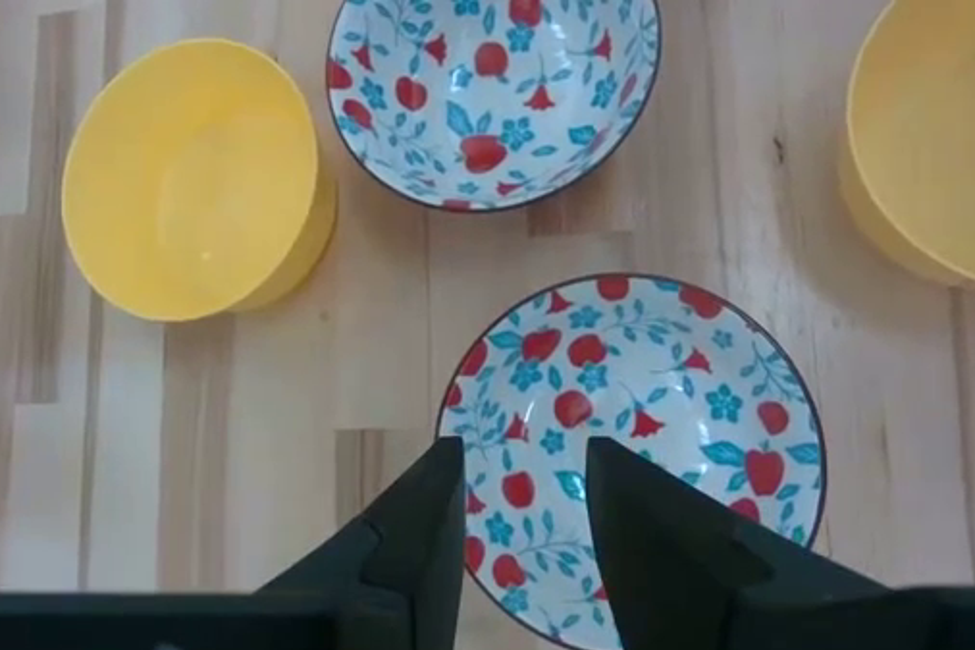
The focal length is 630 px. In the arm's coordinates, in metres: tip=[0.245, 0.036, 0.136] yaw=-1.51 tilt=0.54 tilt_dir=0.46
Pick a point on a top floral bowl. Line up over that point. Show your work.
Top floral bowl: at (490, 89)
Going straight down, the gripper lands at: (573, 444)
Gap right in the picture ~ -0.032 m
Gap up in the picture ~ 0.150 m
Picture right, in the arm's axes = (cos(yaw), sin(yaw)) = (cos(-1.51), sin(-1.51)) = (0.061, -0.998)
Picture up, in the arm's axes = (-sin(yaw), cos(yaw)) = (0.998, 0.061)
Move = gap right * picture right + gap up * picture up = -0.032 * (0.061, -0.998) + 0.150 * (0.998, 0.061) = (0.148, 0.041) m
Target = tip + move = (0.245, 0.036) + (0.148, 0.041) = (0.393, 0.077) m
Distance to move = sqrt(0.148**2 + 0.041**2) = 0.154 m
Lined up already (within 0.02 m)? 0.154 >= 0.02, so no
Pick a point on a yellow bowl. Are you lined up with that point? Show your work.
Yellow bowl: at (199, 201)
Going straight down, the gripper lands at: (573, 444)
Gap right in the picture ~ -0.175 m
Gap up in the picture ~ 0.114 m
Picture right, in the arm's axes = (cos(yaw), sin(yaw)) = (cos(-1.51), sin(-1.51)) = (0.061, -0.998)
Picture up, in the arm's axes = (-sin(yaw), cos(yaw)) = (0.998, 0.061)
Move = gap right * picture right + gap up * picture up = -0.175 * (0.061, -0.998) + 0.114 * (0.998, 0.061) = (0.103, 0.182) m
Target = tip + move = (0.245, 0.036) + (0.103, 0.182) = (0.348, 0.218) m
Distance to move = sqrt(0.103**2 + 0.182**2) = 0.209 m
Lined up (within 0.02 m)? 0.209 >= 0.02, so no
